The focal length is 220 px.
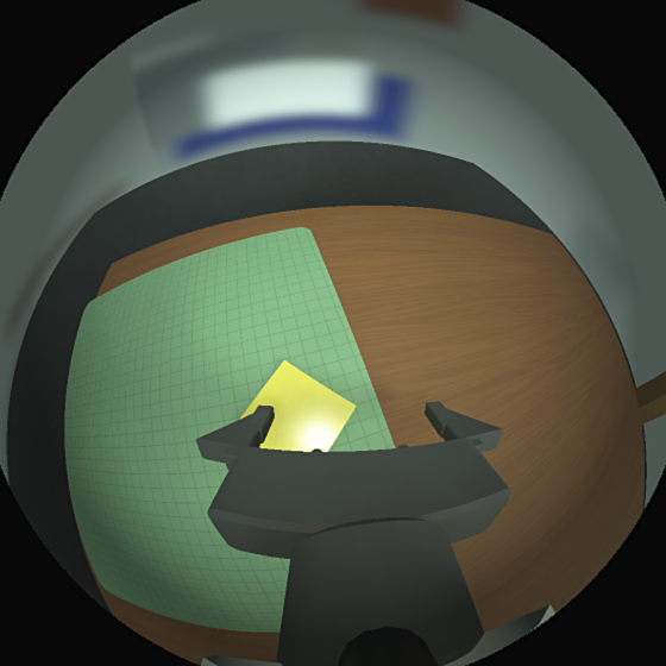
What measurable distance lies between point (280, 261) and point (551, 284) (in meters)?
0.418

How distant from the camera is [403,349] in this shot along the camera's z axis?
0.173 meters

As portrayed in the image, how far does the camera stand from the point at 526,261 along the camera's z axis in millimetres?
257

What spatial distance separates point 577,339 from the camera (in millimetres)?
189

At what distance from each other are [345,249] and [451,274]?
0.122 meters

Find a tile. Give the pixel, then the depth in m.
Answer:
(301, 412), 0.140 m

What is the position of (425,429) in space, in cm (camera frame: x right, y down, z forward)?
(6.7, 7.1, 14.2)

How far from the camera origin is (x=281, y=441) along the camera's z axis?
0.130m

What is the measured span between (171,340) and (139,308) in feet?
0.255

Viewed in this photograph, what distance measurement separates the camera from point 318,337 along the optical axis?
173 millimetres

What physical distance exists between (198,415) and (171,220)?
252.7 cm

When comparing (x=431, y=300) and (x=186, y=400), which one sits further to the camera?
(x=431, y=300)

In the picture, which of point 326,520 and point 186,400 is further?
point 186,400

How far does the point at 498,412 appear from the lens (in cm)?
14.7

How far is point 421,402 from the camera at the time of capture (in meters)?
0.152

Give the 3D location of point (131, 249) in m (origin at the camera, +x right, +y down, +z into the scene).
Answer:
(-2.058, -0.856, 1.496)

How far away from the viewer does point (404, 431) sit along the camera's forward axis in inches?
5.59

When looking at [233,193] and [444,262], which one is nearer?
[444,262]
